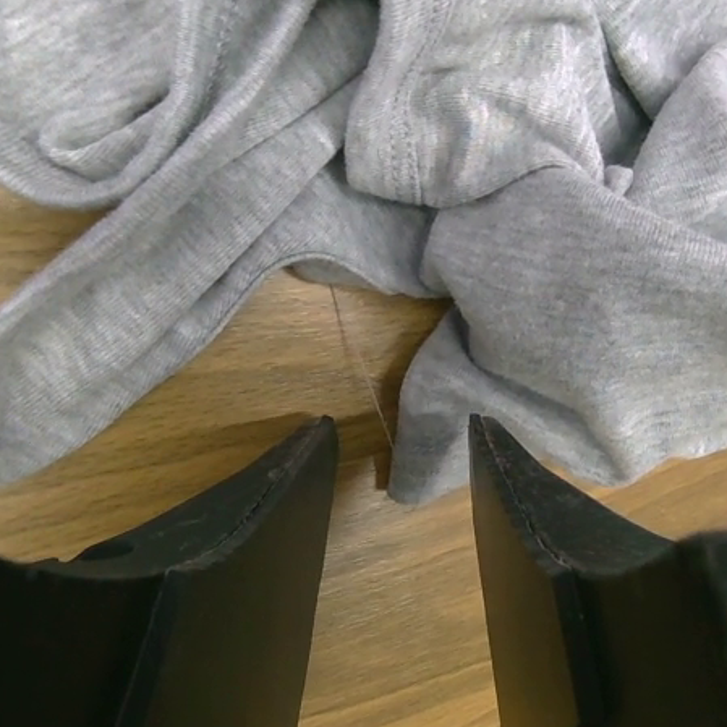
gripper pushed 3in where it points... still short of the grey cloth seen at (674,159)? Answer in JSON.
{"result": false}
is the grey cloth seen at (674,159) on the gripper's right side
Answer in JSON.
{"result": true}
